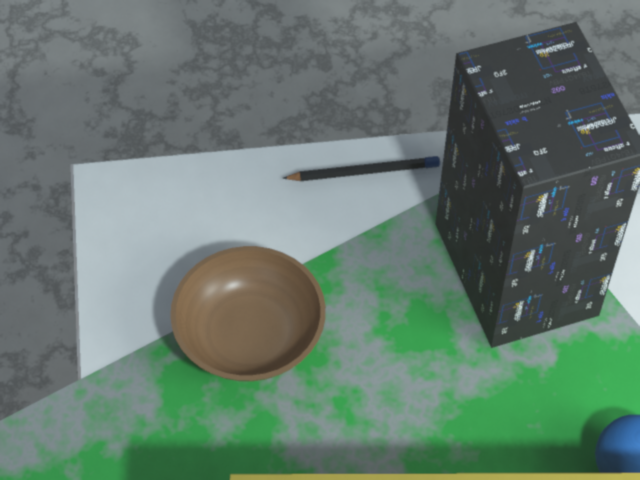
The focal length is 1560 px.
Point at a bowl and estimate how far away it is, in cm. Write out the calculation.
Location: (248, 313)
Endpoints: (197, 363), (298, 262)
Apparent size = sqrt((298 - 197)^2 + (363 - 262)^2) = 143 px
True size: about 8.4 cm
Distance = focal length * true size / apparent size = 1560 * 8.4 / 143 = 91.6 cm
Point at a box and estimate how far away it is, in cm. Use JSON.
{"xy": [535, 182], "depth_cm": 75.8}
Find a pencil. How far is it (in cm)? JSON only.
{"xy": [365, 169], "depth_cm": 95.2}
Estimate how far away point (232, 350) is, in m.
0.885
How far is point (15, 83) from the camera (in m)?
1.822
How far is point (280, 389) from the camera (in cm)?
87.6
